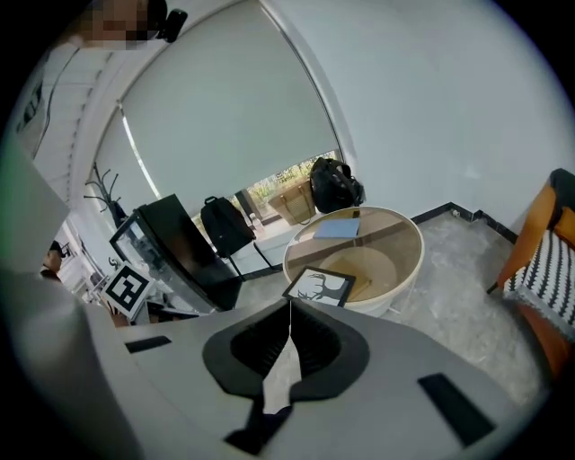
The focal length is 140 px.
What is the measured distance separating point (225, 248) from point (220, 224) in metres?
0.21

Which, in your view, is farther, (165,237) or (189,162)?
(189,162)

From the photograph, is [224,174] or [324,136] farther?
[224,174]

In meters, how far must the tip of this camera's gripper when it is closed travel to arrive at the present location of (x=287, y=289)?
0.41

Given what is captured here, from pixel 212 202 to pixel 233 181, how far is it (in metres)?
0.26

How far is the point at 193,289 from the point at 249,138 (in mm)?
1247

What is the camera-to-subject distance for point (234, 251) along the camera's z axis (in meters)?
1.14

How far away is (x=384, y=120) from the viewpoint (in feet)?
2.15

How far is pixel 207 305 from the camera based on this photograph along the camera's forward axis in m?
0.93

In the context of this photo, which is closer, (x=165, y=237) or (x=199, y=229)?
(x=165, y=237)

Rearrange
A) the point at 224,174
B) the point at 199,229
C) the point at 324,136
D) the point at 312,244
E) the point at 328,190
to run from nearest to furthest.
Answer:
the point at 312,244 → the point at 328,190 → the point at 324,136 → the point at 224,174 → the point at 199,229

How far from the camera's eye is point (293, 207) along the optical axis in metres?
1.03

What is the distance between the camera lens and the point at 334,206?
2.975 feet

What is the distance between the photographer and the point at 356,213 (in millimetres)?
776

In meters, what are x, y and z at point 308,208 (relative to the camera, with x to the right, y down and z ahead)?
(0.144, -0.173, 1.055)

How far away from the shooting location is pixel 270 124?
88.2 cm

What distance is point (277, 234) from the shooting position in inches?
43.66

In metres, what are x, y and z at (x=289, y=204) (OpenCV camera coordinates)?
(-0.004, -0.201, 1.018)

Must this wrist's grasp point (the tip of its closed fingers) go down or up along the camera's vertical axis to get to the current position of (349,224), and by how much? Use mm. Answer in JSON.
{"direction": "up", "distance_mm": 88}

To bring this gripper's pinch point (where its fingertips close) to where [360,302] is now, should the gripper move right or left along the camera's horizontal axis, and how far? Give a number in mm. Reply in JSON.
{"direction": "right", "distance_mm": 212}

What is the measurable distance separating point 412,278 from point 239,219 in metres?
1.19

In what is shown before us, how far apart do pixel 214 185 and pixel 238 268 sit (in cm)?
83.4

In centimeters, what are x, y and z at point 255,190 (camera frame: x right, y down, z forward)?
(-33.5, -38.6, 126.1)

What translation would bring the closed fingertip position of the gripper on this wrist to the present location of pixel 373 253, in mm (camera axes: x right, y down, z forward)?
(336, 38, 381)

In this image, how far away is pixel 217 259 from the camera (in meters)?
1.22

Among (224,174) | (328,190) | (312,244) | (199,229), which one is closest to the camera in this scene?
(312,244)

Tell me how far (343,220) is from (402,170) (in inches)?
27.21
